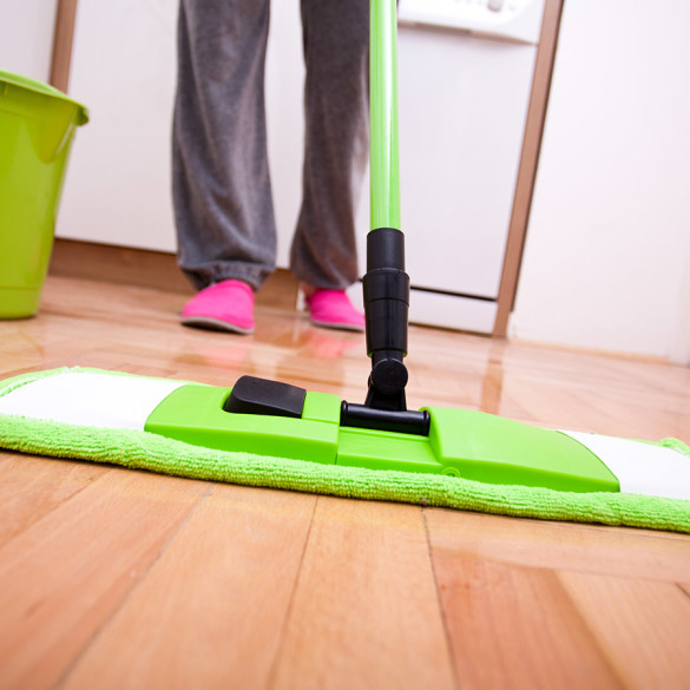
Which is nearer to us in this shot, the black swivel connector at (387, 313) or the pink slipper at (222, 308)?
Answer:
black swivel connector
Estimate how far the black swivel connector at (387, 313) lies from the pink slipper at (222, 308) in the physical scene. Use cm. No need to be exact. Just the number.
Answer:
59
